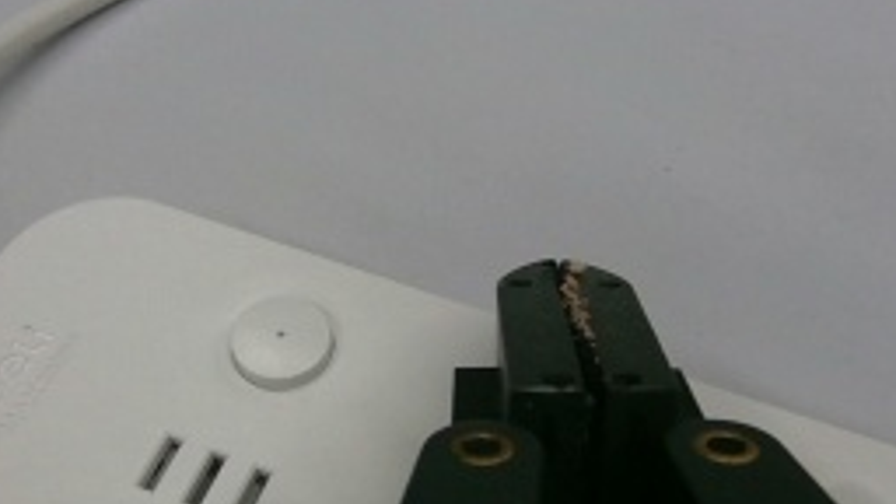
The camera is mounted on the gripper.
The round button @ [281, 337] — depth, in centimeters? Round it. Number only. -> 11
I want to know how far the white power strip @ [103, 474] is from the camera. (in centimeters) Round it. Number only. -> 10
